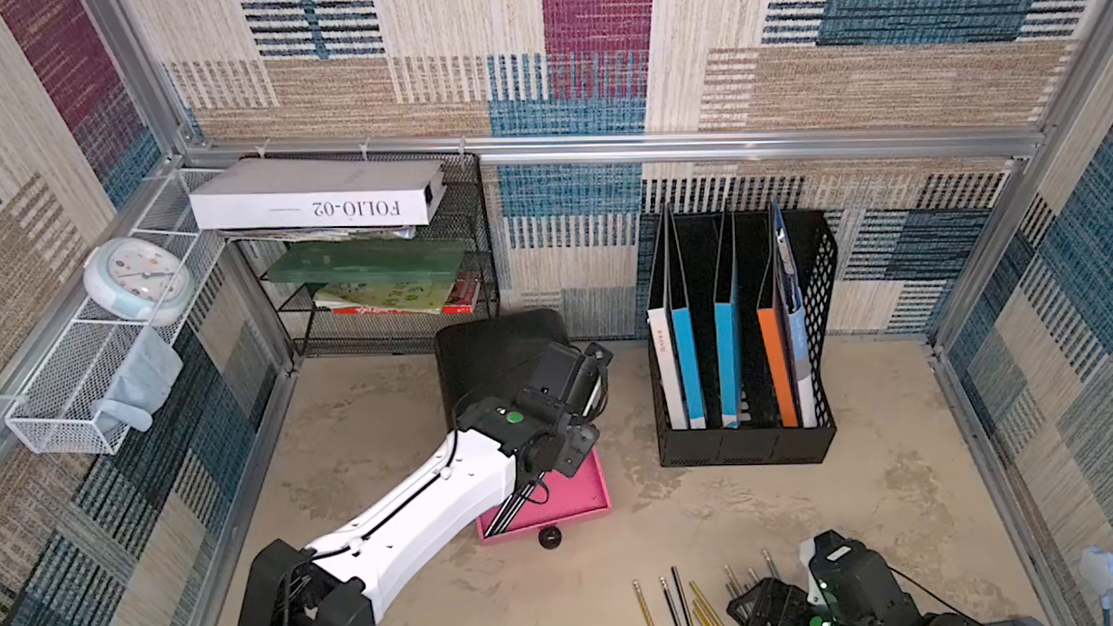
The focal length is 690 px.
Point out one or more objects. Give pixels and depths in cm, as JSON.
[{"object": "teal folder", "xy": [727, 308], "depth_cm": 84.2}, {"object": "black mesh wire shelf", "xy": [328, 290], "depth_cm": 101.6}, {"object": "orange folder", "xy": [767, 317], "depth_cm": 86.7}, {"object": "white binder", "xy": [663, 342], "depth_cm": 88.2}, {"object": "green book", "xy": [425, 259], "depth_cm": 104.5}, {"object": "black mesh file holder", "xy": [812, 232], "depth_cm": 105.2}]
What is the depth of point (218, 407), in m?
1.060
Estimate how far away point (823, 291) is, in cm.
103.2
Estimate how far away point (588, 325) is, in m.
1.241
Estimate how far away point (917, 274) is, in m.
1.172
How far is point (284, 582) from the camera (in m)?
0.465
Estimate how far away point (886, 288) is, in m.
1.192
